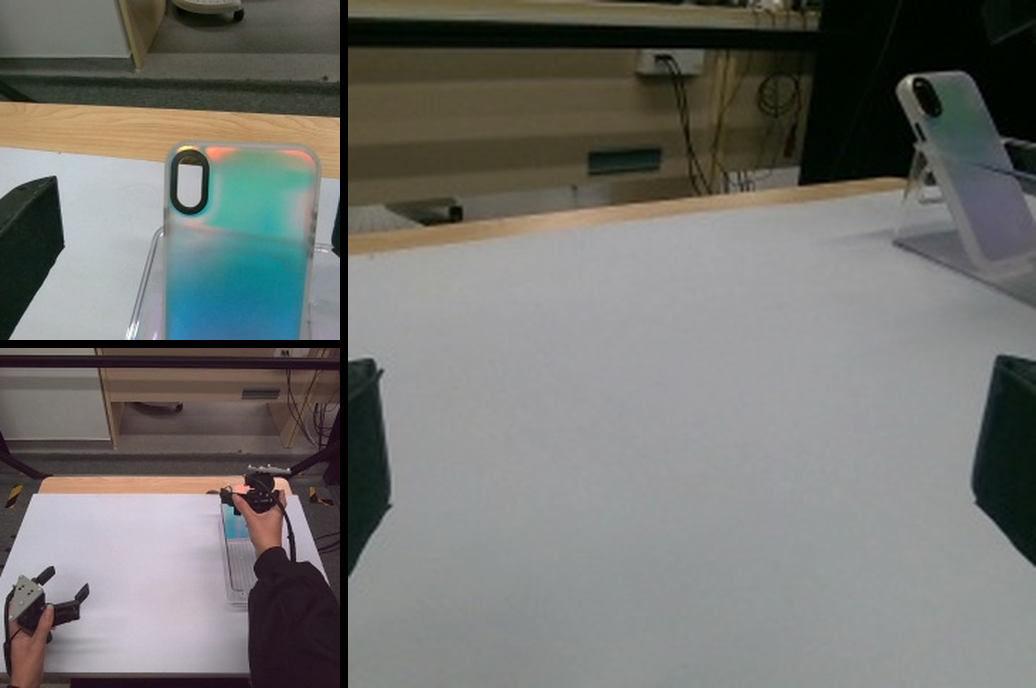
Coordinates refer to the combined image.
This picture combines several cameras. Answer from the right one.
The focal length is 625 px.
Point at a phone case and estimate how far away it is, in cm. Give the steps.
Position in the image: (968, 173)
Edge pixels: (924, 73), (1015, 271)
Apparent span = sqrt((1015 - 924)^2 + (271 - 73)^2) = 218 px
Real span: about 15.5 cm
Distance from the camera = focal length * real span / apparent span = 625 * 15.5 / 218 = 44.4 cm
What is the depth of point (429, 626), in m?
0.17
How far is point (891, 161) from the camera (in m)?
1.31
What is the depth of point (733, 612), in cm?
18.0
